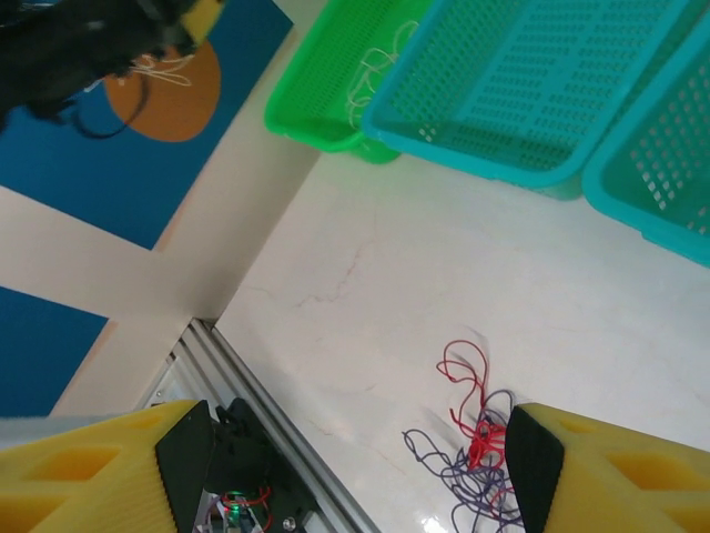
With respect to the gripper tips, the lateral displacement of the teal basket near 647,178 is two hundred twenty-two millimetres to the right.
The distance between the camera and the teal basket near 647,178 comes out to three hundred thirty-one millimetres.
